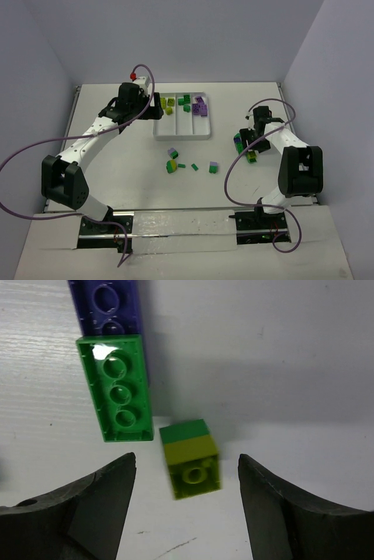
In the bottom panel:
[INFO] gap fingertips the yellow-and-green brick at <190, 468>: 0.024 meters
